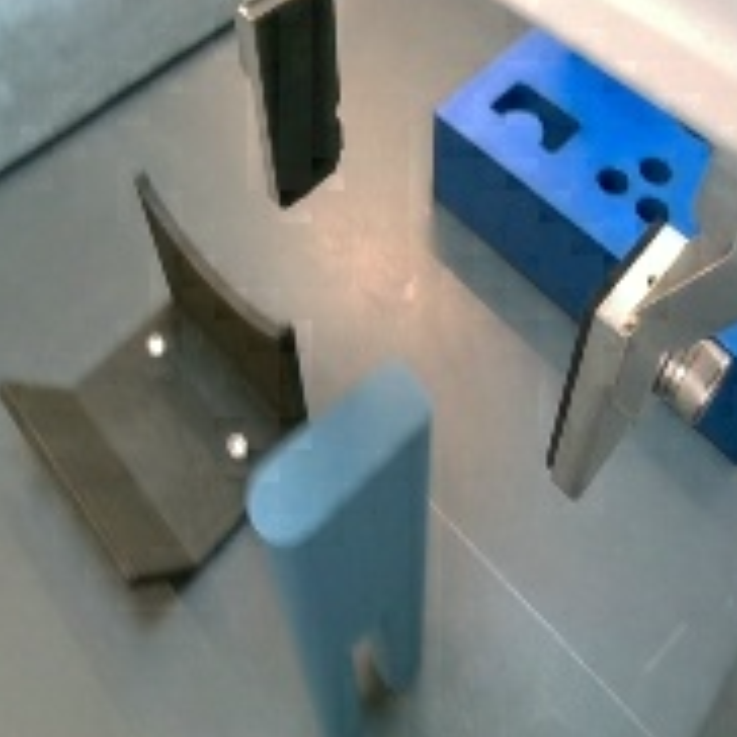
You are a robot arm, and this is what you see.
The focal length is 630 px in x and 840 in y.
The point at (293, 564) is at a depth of 15.8 cm.
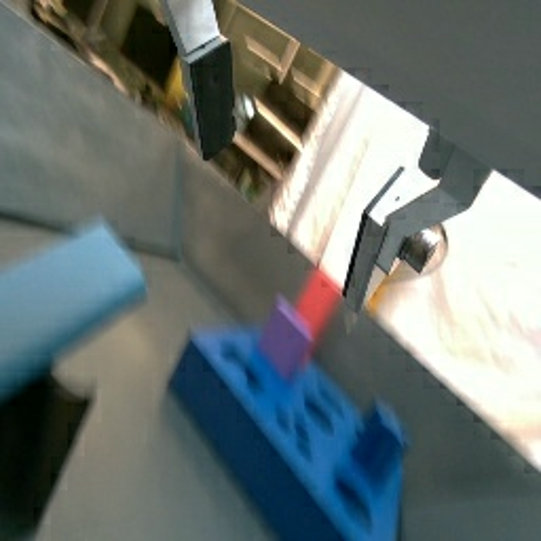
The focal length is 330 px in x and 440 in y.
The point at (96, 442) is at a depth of 23.9 cm.
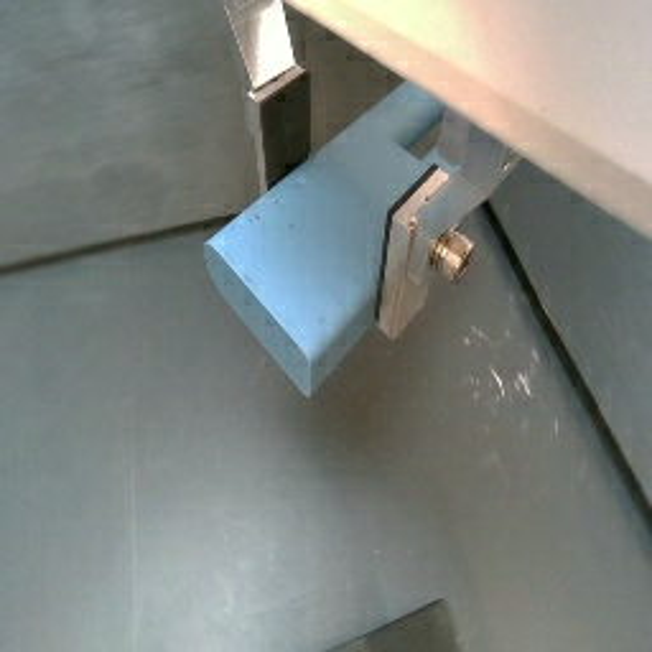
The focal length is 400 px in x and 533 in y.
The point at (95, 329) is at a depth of 24.6 cm.
